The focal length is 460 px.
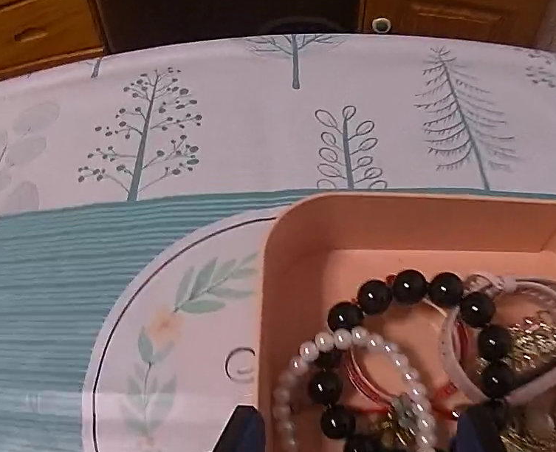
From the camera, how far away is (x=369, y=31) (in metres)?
0.789

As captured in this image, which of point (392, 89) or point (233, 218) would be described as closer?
point (233, 218)

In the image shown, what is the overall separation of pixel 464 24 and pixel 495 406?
2.570 feet

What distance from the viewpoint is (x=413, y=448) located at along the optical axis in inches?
6.42

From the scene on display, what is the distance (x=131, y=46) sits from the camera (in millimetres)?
851

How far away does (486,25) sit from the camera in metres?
0.730

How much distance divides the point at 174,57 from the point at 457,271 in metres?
0.265

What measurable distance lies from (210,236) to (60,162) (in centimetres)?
13.4

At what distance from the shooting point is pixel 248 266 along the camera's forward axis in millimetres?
231

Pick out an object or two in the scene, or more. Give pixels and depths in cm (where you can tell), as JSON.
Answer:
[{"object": "white pearl bracelet", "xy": [283, 419]}, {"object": "pink tray", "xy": [419, 204], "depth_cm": 19.6}, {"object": "black bead bracelet", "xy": [410, 287]}]

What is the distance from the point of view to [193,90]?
0.314 metres

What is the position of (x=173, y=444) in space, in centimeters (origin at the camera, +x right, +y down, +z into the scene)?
(-5.1, 9.5, 18.5)

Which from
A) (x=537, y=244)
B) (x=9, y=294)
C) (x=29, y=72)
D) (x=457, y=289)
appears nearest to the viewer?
(x=457, y=289)

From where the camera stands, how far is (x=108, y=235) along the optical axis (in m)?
0.250

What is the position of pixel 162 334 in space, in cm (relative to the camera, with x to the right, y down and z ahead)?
(-5.8, 5.1, 21.5)

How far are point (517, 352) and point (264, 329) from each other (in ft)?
0.363

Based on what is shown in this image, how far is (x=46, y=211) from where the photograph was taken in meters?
0.266

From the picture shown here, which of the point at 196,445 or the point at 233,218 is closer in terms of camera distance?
the point at 196,445
